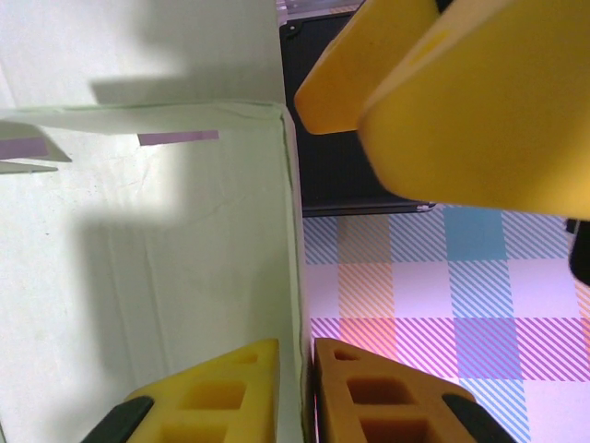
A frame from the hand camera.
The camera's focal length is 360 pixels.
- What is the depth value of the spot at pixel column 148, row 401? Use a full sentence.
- The distance between the lens and the spot at pixel column 148, row 401 is 2.5 inches.
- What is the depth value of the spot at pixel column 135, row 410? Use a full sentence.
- The distance between the lens and the spot at pixel column 135, row 410 is 2.4 inches.
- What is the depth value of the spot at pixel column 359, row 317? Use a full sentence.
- The distance between the lens and the spot at pixel column 359, row 317 is 22.4 inches.
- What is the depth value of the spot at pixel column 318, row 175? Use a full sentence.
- The distance between the lens and the spot at pixel column 318, row 175 is 18.4 inches.
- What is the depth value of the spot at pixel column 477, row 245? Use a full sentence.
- The distance between the lens and the spot at pixel column 477, row 245 is 22.0 inches.
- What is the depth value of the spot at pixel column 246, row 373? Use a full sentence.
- The distance between the lens and the spot at pixel column 246, row 373 is 2.8 inches.
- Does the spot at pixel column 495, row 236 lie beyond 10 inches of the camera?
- Yes.
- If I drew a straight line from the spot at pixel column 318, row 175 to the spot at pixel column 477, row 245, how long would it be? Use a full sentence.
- The direct distance between the spot at pixel column 318, row 175 and the spot at pixel column 477, row 245 works out to 11.2 inches.
